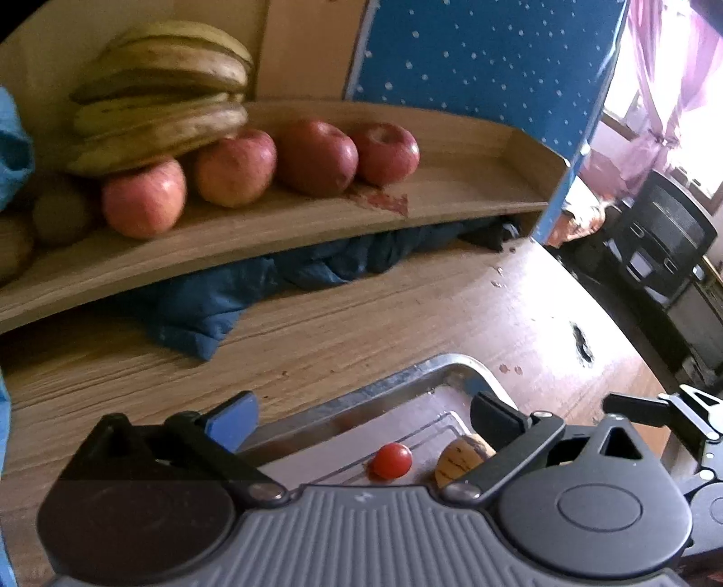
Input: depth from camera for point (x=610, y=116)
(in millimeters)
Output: Around 1628 mm.
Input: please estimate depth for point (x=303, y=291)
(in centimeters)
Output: Around 29.5 cm.
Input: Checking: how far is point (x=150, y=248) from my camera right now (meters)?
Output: Around 0.197 m.
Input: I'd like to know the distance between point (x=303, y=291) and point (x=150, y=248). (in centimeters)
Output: Around 13.9 cm.
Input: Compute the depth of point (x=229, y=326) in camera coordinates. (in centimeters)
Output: Around 24.6 cm.
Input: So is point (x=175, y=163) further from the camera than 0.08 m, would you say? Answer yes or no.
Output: Yes.
